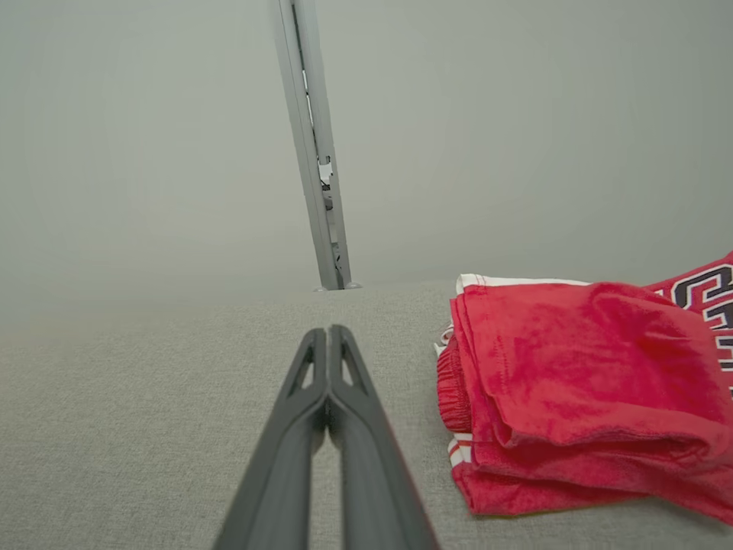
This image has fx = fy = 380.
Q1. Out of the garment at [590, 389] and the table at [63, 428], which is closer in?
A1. the garment

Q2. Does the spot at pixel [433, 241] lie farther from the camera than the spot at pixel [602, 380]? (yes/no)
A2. yes

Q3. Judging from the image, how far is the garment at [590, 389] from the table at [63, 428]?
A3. 40.8cm

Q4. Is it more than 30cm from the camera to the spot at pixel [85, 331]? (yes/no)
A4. yes

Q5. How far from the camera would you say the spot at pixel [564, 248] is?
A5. 77.2cm

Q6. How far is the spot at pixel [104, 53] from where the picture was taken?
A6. 60.5cm

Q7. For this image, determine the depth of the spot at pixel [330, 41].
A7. 62.3cm

